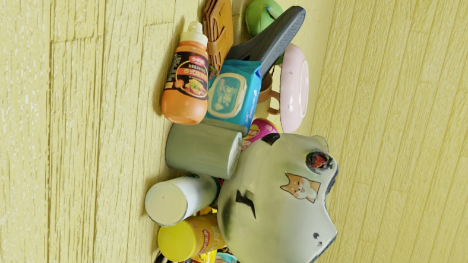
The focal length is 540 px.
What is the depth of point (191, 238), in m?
0.937
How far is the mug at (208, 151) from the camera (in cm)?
88.4
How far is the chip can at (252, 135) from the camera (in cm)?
110.5
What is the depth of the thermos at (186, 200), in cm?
90.4
